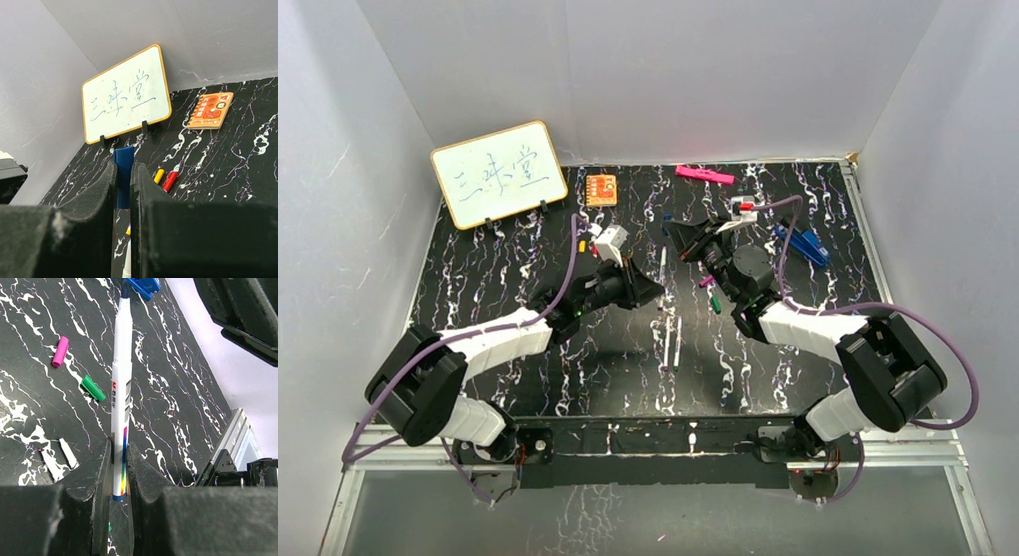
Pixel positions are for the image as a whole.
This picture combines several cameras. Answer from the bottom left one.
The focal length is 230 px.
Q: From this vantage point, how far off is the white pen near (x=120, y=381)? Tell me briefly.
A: Roughly 117 mm.
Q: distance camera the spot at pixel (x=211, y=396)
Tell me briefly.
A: 591 mm, roughly.
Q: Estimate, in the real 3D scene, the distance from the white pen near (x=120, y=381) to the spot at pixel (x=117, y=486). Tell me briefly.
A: About 64 mm apart.
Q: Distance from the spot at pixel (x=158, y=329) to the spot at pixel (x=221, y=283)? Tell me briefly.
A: Around 400 mm, point to point.
